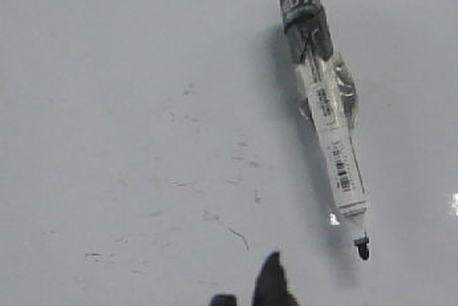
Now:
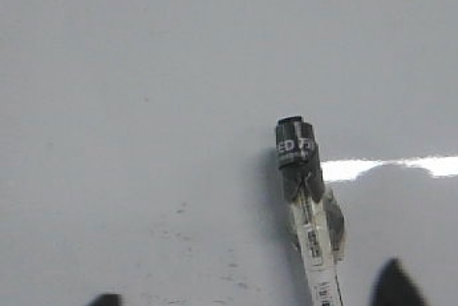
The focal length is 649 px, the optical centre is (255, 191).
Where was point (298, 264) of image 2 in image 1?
[309, 135]
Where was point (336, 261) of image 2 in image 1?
[349, 126]
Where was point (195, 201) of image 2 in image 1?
[202, 82]
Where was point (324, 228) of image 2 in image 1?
[334, 86]
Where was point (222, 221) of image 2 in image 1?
[230, 100]
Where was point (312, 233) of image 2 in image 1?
[322, 91]
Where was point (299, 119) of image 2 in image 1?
out of view
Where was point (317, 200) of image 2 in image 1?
[326, 57]
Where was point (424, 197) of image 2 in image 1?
[437, 64]
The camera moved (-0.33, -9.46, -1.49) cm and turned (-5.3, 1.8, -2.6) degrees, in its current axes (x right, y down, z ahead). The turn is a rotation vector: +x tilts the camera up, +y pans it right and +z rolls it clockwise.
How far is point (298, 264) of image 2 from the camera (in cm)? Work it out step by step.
In image 1: (309, 135)
Lens distortion: small
Without the rotation = (309, 135) rotated by (5.3, -1.8, 2.6) degrees = (293, 76)
Disparity in y = 76 − 264 = -188 px
Pixels from centre = 76 − 191 = -115 px
Depth = (focal length × move down − pixels from centre × move ahead) ÷ disparity = (649 × (-9.46) − (-115) × (-1.49)) ÷ (-188) = (-6139.54 − 171.35) ÷ (-188) = -6310.89 ÷ (-188) = 33.6 cm
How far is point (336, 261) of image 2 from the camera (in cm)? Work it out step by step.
In image 1: (349, 126)
Lens distortion: small
Without the rotation = (349, 126) rotated by (5.3, -1.8, 2.6) degrees = (334, 69)
Disparity in y = 69 − 261 = -192 px
Pixels from centre = 69 − 191 = -122 px
Depth = (focal length × move down − pixels from centre × move ahead) ÷ disparity = (649 × (-9.46) − (-122) × (-1.49)) ÷ (-192) = (-6139.54 − 181.78) ÷ (-192) = -6321.32 ÷ (-192) = 32.9 cm
